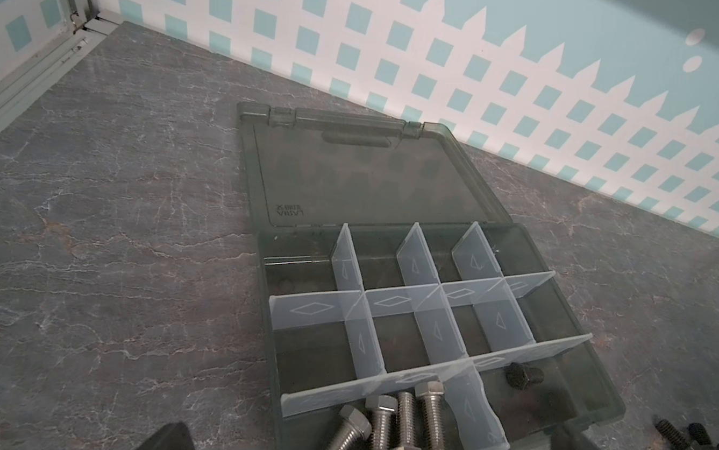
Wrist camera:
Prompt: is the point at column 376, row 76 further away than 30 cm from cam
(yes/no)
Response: Yes.

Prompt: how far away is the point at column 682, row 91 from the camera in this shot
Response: 52.6 cm.

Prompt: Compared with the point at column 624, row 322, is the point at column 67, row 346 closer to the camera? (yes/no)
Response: Yes.

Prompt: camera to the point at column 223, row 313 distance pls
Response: 30.0 cm.

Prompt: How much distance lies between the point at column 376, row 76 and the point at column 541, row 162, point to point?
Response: 32.1 cm.

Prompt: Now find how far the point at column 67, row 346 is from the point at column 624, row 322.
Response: 57.1 cm.

